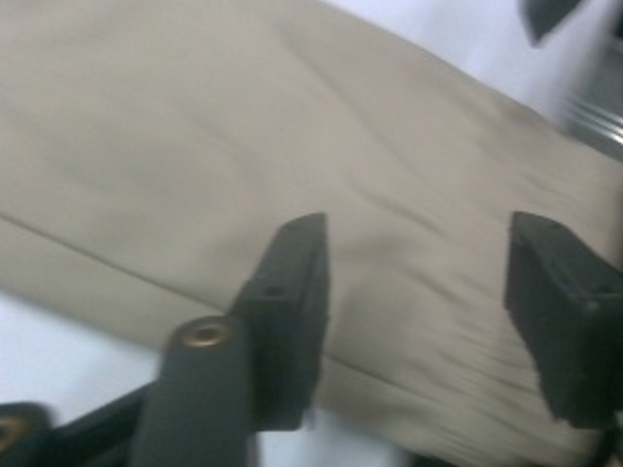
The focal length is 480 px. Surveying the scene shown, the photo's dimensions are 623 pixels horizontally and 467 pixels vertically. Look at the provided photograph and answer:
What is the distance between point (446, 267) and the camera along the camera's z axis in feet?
0.619

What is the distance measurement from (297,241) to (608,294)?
0.183ft

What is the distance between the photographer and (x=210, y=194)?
194mm

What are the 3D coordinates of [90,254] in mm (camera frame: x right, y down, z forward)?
(-76, 7, 177)

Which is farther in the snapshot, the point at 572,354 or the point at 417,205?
the point at 417,205

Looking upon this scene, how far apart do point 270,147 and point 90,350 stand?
0.101 metres

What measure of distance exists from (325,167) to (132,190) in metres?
0.076

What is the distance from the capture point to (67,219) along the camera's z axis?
7.21 inches

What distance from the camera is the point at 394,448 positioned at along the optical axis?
16.8 cm

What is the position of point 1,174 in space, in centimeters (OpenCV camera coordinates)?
(-11.1, -2.2, 18.9)

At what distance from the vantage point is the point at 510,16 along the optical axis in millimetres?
256

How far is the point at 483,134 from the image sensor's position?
217 mm

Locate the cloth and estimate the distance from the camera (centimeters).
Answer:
(176, 123), 20.6 centimeters

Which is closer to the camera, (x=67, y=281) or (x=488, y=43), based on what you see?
(x=67, y=281)

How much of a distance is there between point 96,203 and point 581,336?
170mm

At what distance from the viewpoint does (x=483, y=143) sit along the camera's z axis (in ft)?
0.707

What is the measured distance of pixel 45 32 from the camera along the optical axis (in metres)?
0.219

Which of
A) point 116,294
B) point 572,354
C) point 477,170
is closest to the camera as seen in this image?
point 572,354
